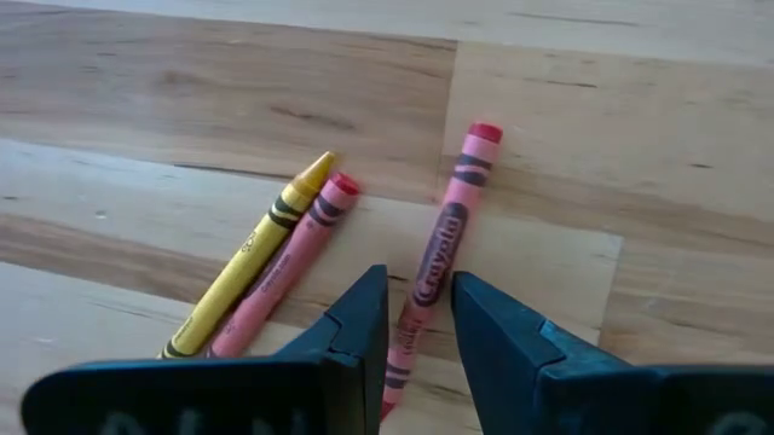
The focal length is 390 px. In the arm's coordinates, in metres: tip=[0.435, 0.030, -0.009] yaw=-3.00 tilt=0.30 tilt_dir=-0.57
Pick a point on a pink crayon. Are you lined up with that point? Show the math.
Pink crayon: pixel (438, 255)
Going straight down, the gripper lands at: (432, 284)
Offset right in the image ≈ 0.001 m
Offset up in the image ≈ 0.008 m
Image right, in the arm's axes = (cos(yaw), sin(yaw)) = (cos(-3.00), sin(-3.00)) = (-0.990, -0.141)
Image up, in the arm's axes = (-sin(yaw), cos(yaw)) = (0.141, -0.990)
Move = offset right · image right + offset up · image up = 0.001 · (-0.990, -0.141) + 0.008 · (0.141, -0.990) = (0.000, -0.008) m
Target = tip + move = (0.435, 0.030) + (0.000, -0.008) = (0.435, 0.022) m
Length of the move = √(0.000² + (-0.008)²) = 0.008 m
Lined up (within 0.02 m)? 0.008 < 0.02, so yes
